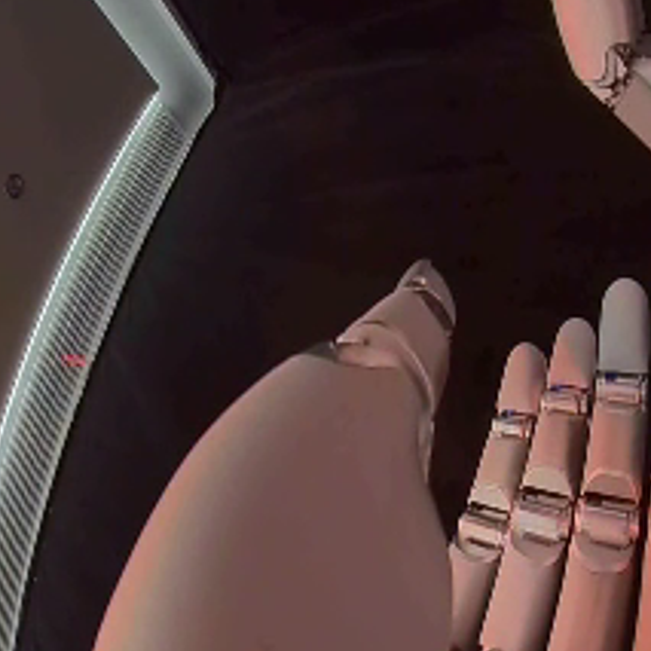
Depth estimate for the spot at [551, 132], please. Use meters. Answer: 0.816 meters.
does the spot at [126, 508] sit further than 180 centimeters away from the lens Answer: No.
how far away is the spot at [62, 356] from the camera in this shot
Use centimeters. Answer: 125.2 centimeters.
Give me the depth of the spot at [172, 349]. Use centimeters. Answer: 111.1 centimeters.
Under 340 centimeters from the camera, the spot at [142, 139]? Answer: Yes.
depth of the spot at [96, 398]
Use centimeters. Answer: 122.7 centimeters.
